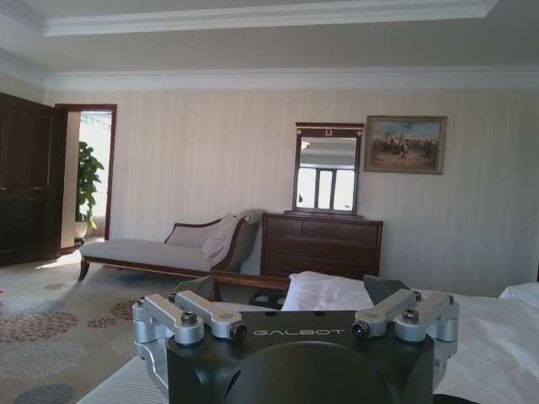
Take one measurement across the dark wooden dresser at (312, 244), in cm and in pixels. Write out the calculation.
True size: about 113.4 cm
Edges: (262, 243), (379, 247)
Apparent size = sqrt((379 - 262)^2 + (247 - 243)^2) = 117 px
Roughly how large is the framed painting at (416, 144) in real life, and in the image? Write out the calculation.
True size: about 79.7 cm
Edges: (366, 142), (444, 146)
Apparent size = sqrt((444 - 366)^2 + (146 - 142)^2) = 78 px
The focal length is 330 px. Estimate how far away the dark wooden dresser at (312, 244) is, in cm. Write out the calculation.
Distance from the camera = focal length * true size / apparent size = 330 * 113.4 / 117 = 319.8 cm
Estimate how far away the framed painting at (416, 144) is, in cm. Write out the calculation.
Distance from the camera = focal length * true size / apparent size = 330 * 79.7 / 78 = 337.2 cm
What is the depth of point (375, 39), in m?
2.917
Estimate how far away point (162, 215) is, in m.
4.088
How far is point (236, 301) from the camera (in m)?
3.162
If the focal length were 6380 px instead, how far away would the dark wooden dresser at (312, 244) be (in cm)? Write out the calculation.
Distance from the camera = focal length * true size / apparent size = 6380 * 113.4 / 117 = 6183.7 cm
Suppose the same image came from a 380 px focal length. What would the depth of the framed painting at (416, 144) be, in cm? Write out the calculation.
Distance from the camera = focal length * true size / apparent size = 380 * 79.7 / 78 = 388.3 cm
